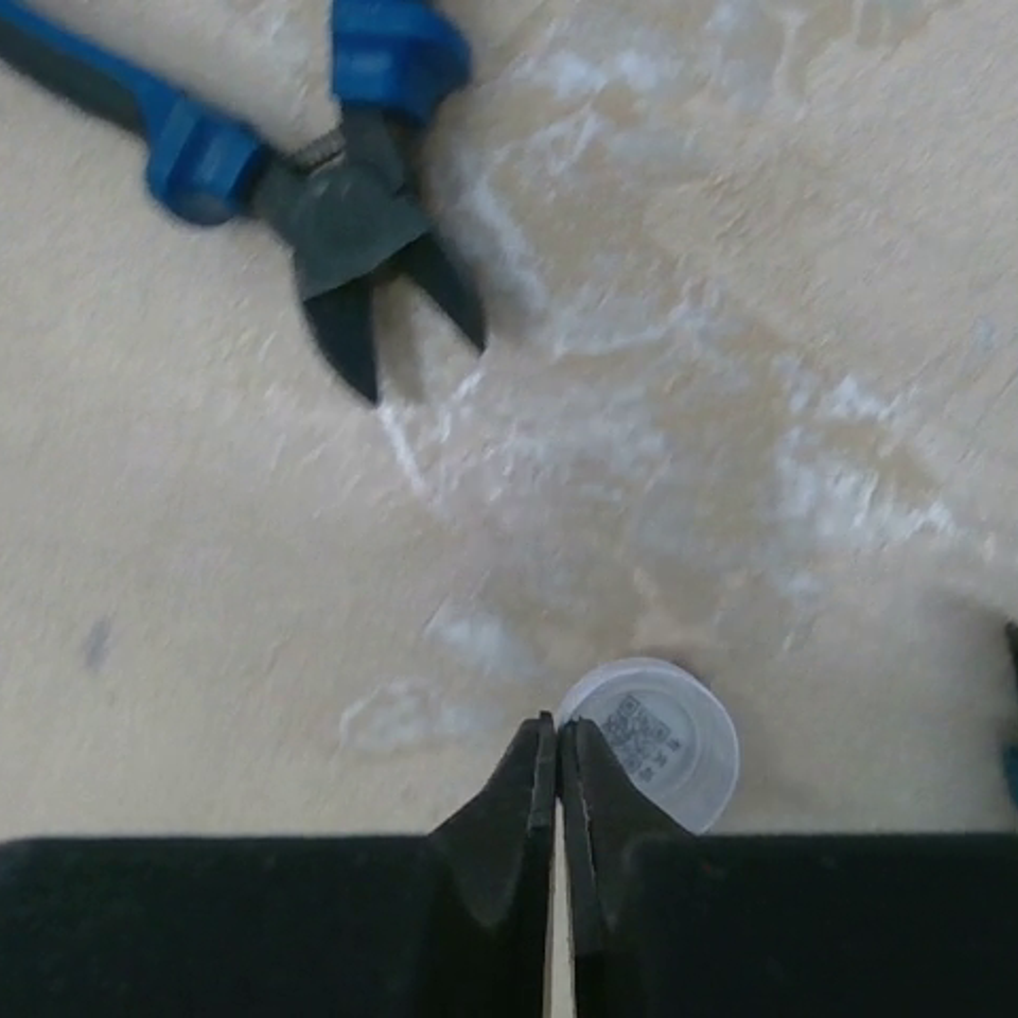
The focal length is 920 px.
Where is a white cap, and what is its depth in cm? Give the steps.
Position in the image: (641, 698)
Endpoints: (592, 671), (733, 789)
Apparent size = sqrt((733 - 592)^2 + (789 - 671)^2) = 184 px
Physical size: about 3.3 cm
Depth = focal length * physical size / apparent size = 920 * 3.3 / 184 = 16.5 cm
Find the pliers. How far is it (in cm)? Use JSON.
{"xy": [336, 191], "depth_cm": 14.5}
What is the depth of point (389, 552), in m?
0.169
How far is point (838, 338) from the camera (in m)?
0.154
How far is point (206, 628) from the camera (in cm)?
17.6
